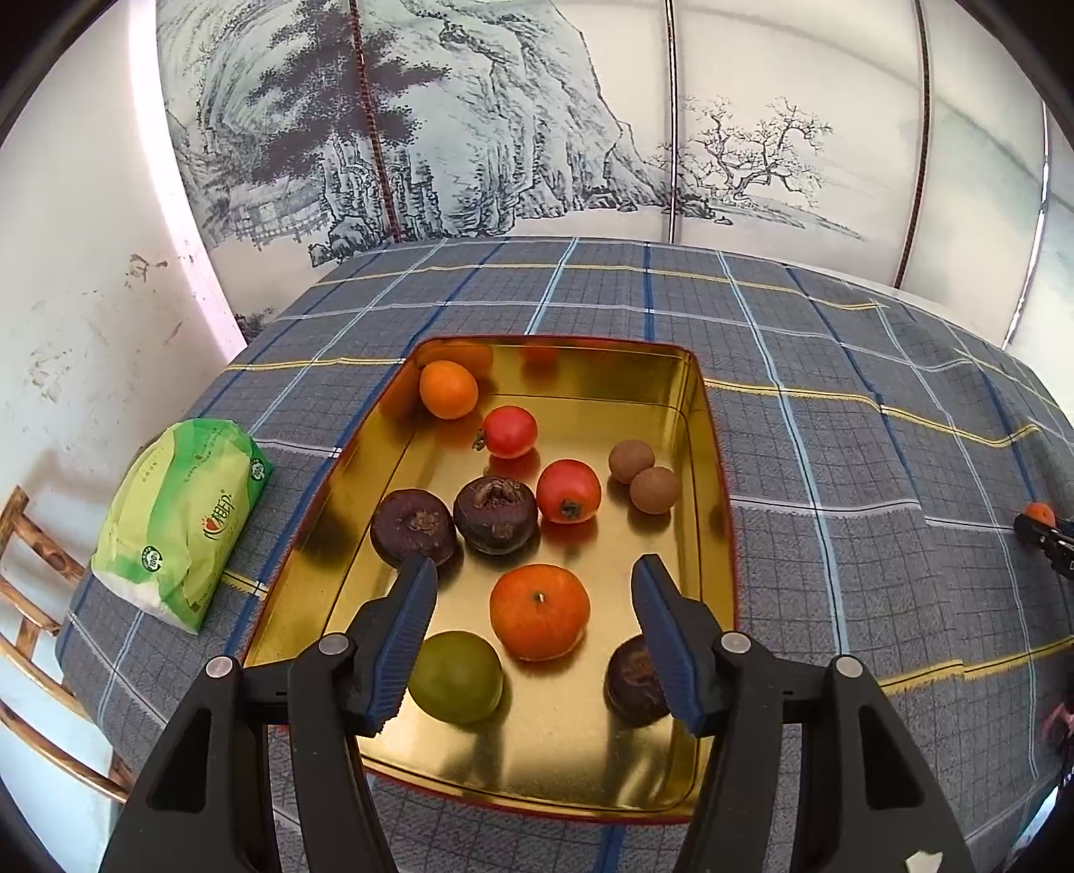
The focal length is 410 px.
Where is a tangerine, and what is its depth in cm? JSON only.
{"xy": [539, 610], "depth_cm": 14.6}
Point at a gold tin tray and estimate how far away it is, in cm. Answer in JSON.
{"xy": [699, 416], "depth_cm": 20.8}
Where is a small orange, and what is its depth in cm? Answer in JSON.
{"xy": [448, 389], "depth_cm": 25.2}
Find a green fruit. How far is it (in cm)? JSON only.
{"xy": [456, 677], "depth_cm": 12.9}
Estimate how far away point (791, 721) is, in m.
0.058
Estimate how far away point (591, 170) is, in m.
0.556
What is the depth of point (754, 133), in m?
0.445
